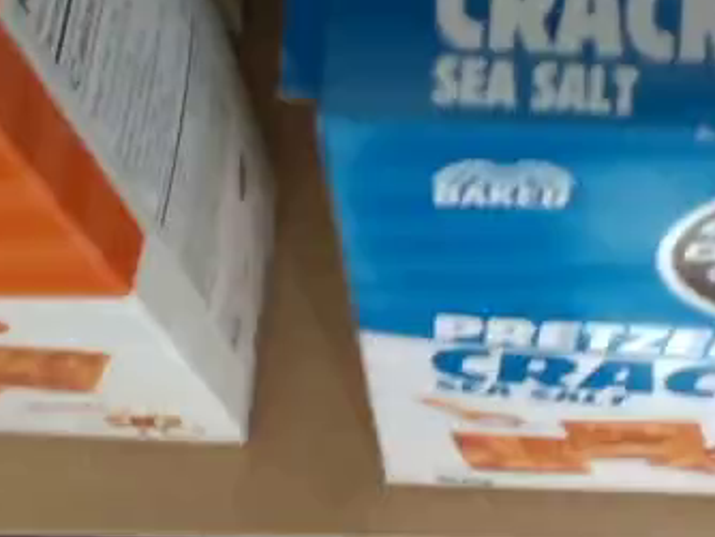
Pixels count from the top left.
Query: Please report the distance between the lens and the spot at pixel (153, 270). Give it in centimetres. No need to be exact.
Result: 23 cm
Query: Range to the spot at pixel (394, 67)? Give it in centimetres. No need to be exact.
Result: 13 cm
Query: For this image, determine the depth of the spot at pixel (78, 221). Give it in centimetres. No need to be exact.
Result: 18 cm
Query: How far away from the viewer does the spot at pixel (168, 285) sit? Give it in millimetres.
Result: 236 mm
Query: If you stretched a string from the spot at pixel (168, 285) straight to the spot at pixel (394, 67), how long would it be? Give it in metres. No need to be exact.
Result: 0.11 m
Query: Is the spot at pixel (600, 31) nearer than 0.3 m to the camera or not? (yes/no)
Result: yes
